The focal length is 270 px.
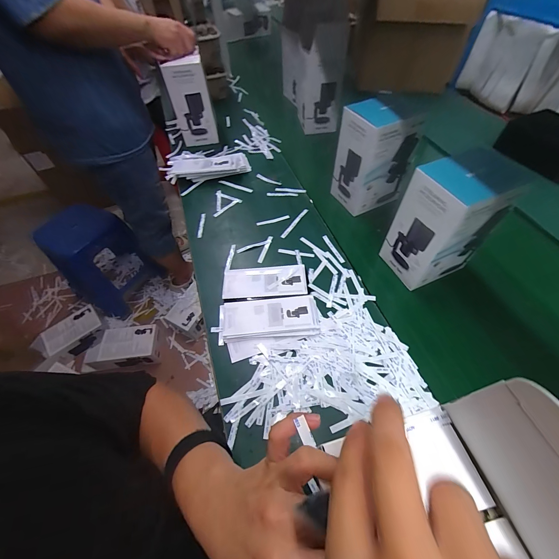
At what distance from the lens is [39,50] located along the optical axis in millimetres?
622

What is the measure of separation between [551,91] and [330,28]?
953 millimetres

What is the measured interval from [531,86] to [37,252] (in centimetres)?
266.5

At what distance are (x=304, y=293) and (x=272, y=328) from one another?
10.7 centimetres

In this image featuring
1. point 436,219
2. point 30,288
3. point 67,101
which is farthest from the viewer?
point 30,288

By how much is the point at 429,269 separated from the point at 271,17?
75.83 inches

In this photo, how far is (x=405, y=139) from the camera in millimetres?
615

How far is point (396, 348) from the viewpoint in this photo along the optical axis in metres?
0.510

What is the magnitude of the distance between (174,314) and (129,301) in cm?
33.6

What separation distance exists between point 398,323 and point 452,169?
0.374 m

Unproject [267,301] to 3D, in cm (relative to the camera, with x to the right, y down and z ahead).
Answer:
(-2.5, 4.6, 57.0)

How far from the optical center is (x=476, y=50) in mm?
1263

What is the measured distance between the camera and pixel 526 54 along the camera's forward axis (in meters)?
1.113

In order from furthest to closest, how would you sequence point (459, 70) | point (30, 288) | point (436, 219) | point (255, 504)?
point (30, 288) > point (459, 70) > point (436, 219) > point (255, 504)

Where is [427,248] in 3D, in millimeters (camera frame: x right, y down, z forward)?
(276, -58, 505)

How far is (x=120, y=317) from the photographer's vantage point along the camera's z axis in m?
1.414

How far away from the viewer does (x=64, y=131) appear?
2.658 feet

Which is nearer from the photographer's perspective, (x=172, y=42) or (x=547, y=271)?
(x=547, y=271)

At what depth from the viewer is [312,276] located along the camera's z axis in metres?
0.620

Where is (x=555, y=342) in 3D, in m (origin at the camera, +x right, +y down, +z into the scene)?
(0.597, 0.136, 0.585)

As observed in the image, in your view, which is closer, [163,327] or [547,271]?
[547,271]

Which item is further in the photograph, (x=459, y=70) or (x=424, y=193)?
(x=459, y=70)

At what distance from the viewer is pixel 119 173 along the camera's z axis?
924mm
